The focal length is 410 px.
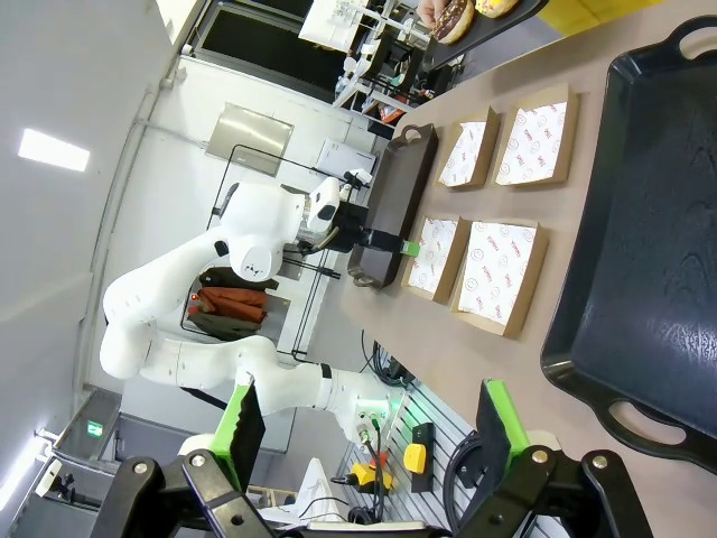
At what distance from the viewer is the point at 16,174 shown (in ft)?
5.366

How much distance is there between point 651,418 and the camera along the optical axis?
0.879ft

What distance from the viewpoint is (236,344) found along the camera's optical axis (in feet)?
3.075

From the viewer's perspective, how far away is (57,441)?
281.2 cm

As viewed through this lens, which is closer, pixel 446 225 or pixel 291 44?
pixel 446 225

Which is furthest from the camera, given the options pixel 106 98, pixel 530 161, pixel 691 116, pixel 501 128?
pixel 106 98

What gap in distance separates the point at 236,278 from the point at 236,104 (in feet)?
5.966

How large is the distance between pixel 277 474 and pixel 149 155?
3.793 m

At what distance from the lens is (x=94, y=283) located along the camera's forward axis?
3.406 metres

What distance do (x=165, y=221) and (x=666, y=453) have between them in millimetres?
4208

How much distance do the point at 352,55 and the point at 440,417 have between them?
2957 mm

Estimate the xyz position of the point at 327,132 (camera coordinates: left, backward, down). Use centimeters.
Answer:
(34.8, -418.5, -157.7)

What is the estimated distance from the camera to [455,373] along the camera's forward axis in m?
0.573

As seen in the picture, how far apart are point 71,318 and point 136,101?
6.765 feet

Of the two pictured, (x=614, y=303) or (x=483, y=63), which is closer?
(x=614, y=303)

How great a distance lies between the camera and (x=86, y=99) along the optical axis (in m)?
2.152

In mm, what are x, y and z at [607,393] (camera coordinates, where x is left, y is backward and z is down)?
(-230, -319, 107)

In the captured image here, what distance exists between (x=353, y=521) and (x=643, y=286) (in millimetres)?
871

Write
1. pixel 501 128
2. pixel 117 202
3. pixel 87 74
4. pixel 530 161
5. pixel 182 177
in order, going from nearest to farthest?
1. pixel 530 161
2. pixel 501 128
3. pixel 87 74
4. pixel 117 202
5. pixel 182 177

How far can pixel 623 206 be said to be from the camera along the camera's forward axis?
0.357m

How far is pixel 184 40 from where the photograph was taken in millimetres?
3525

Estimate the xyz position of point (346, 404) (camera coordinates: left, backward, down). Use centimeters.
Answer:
(3.3, -98.3, 31.2)

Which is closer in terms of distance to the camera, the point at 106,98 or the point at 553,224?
the point at 553,224
